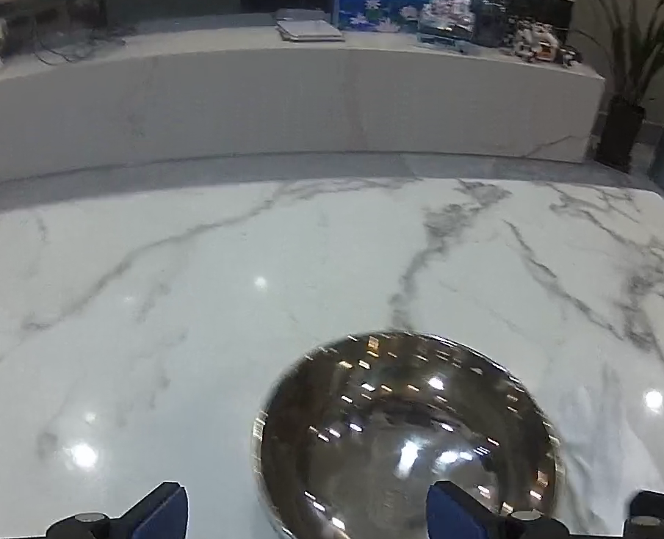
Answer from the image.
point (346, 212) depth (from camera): 47.6 centimetres.
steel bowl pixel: (401, 452)
